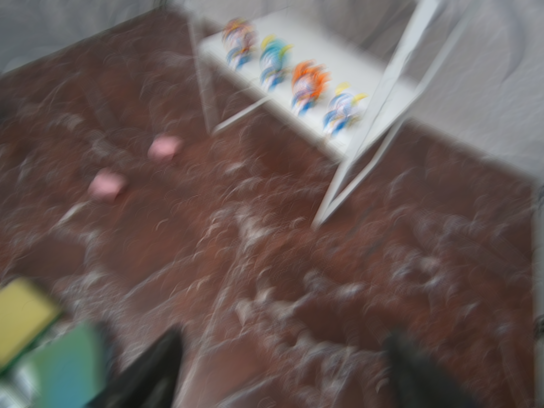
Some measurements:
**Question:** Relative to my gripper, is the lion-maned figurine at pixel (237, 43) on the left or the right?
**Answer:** left

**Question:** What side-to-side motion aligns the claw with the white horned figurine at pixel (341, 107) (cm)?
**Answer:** right 7.0

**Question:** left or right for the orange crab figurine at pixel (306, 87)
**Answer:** right

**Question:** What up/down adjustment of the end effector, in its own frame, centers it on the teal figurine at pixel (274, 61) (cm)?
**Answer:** up 10.8

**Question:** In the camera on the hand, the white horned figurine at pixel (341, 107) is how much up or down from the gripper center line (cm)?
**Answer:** up 6.3

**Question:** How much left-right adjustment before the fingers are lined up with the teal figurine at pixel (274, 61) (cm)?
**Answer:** left 0.5

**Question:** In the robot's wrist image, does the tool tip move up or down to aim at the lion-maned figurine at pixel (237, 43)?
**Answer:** up

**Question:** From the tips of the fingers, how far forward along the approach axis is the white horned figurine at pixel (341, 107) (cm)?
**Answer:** 21.3

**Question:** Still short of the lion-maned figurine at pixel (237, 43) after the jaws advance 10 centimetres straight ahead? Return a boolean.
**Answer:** true

